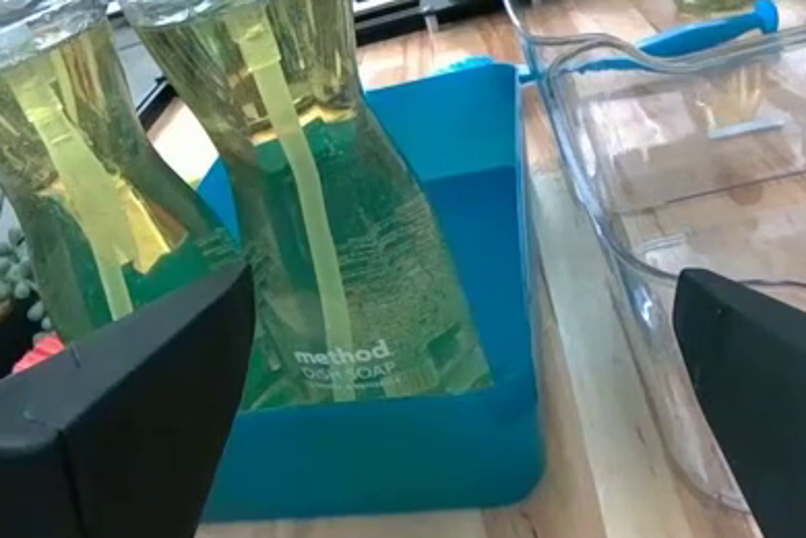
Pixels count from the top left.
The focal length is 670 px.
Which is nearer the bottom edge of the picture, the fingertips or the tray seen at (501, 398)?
The tray seen at (501, 398) is nearer the bottom of the picture than the fingertips.
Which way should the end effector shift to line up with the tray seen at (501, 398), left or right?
Looks like right.
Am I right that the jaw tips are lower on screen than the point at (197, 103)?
Yes.
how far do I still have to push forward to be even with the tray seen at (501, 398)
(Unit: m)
Approx. 0.081 m.
